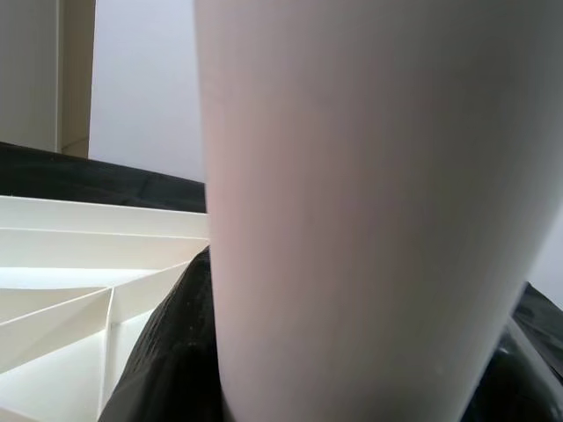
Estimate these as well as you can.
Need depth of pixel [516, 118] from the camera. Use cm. 4.4 centimetres
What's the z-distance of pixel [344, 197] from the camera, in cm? 4.6 centimetres
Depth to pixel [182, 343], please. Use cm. 6.0 centimetres
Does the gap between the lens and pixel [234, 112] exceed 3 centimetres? Yep
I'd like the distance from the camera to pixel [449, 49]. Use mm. 40 millimetres
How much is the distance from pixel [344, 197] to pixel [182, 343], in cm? 3.7 centimetres
